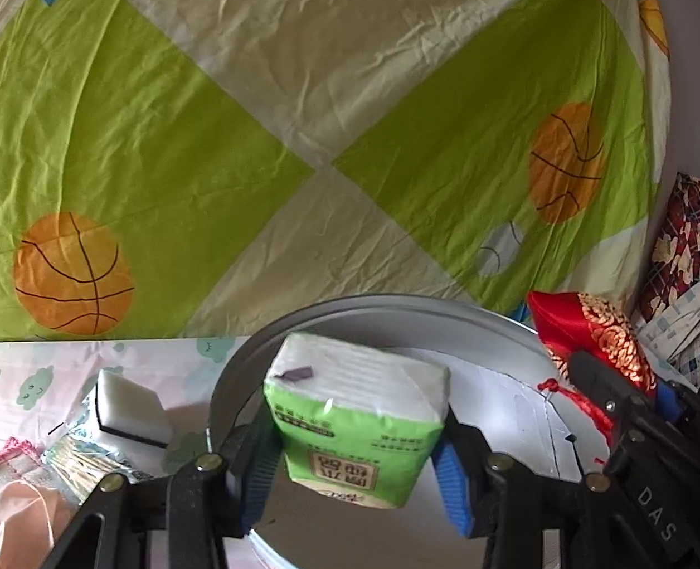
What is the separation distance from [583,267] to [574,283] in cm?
2.7

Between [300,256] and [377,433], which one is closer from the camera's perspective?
[377,433]

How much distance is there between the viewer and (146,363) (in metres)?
0.286

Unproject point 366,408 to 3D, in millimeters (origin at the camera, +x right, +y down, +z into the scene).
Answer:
(4, 32, 83)

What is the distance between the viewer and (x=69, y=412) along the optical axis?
0.208m

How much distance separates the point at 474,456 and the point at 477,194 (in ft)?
1.034

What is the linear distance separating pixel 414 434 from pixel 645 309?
68.8 cm

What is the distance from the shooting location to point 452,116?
29.0 centimetres

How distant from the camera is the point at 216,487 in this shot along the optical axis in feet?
0.214

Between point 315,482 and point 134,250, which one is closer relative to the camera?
point 315,482

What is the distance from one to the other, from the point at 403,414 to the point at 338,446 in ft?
0.082

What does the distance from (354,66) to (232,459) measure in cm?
27.8

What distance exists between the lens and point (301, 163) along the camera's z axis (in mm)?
270

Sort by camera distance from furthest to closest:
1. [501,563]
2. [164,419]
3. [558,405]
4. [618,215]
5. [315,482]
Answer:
[618,215] → [558,405] → [164,419] → [315,482] → [501,563]

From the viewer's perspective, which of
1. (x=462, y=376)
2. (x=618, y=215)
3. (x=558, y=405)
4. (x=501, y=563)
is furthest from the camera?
(x=618, y=215)

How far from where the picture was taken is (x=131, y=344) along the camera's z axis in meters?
0.302

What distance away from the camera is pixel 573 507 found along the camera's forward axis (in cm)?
5.6

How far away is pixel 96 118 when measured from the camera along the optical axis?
189 millimetres

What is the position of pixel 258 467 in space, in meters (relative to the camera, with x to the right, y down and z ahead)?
(-0.024, 0.047, 0.077)

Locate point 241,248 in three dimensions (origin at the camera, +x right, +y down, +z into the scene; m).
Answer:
(-0.099, -0.034, 0.301)

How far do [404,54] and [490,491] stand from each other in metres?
0.301

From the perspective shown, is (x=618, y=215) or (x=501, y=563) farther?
(x=618, y=215)

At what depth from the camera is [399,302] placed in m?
0.312
